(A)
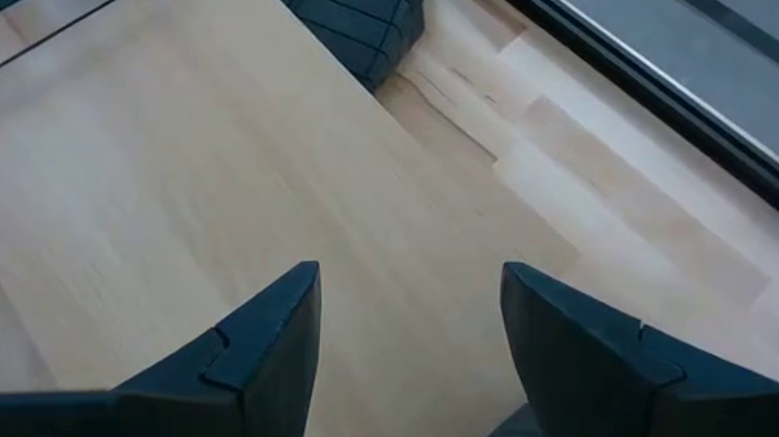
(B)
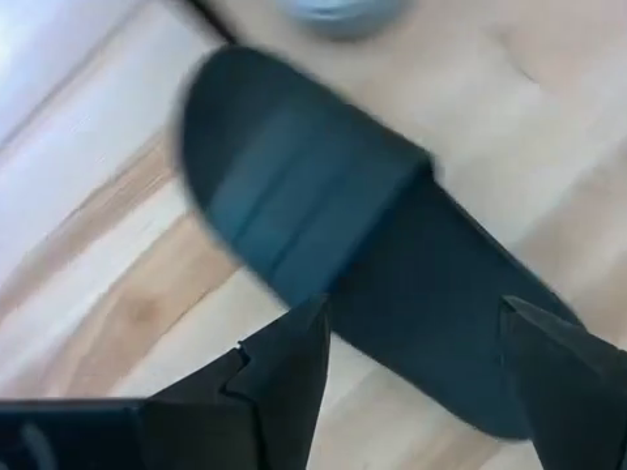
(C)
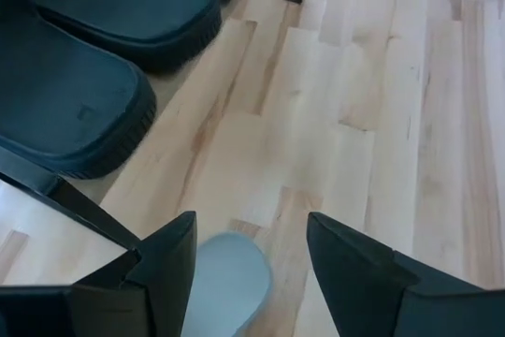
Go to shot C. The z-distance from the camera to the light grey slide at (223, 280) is 0.263 m.
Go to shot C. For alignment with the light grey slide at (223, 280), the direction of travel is left.
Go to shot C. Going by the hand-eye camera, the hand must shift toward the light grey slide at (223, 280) down.
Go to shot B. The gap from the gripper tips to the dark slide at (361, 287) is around 0.102 m.
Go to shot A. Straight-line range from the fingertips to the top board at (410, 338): 0.115 m.
